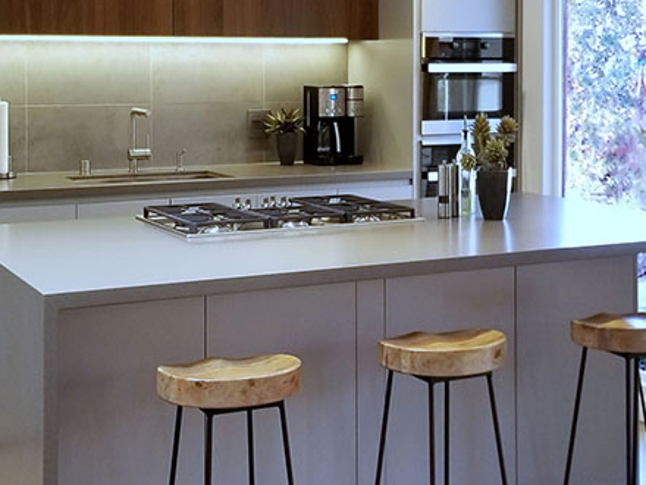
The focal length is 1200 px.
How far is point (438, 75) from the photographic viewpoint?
5.76 m

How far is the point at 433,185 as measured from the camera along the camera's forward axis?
5667 mm

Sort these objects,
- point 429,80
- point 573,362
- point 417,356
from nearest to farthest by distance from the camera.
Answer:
point 417,356 < point 573,362 < point 429,80

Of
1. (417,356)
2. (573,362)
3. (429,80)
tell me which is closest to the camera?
(417,356)

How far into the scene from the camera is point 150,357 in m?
3.08

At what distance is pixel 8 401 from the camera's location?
3039 millimetres

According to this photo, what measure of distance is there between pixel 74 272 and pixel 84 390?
0.31 metres

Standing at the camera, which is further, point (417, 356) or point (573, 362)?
point (573, 362)

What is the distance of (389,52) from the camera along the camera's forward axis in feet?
19.4

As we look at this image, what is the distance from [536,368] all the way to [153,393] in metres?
1.24

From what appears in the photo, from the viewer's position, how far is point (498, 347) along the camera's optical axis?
3.04 meters

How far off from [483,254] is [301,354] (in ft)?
1.85

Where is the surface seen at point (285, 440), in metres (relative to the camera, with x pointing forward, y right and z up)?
(2.90, -0.09, -0.48)

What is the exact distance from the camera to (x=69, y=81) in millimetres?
5585

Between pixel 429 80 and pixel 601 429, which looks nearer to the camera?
pixel 601 429

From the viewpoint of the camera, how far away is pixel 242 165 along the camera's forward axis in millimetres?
6045

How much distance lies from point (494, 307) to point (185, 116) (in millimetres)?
2717

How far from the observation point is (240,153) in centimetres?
606

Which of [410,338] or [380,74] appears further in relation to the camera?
[380,74]

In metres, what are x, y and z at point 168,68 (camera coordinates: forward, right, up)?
(5.81, -0.75, 0.85)

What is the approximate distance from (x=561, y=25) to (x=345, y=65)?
113cm

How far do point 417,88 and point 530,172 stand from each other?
2.45 feet

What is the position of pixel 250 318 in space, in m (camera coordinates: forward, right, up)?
(3.20, -0.19, -0.20)
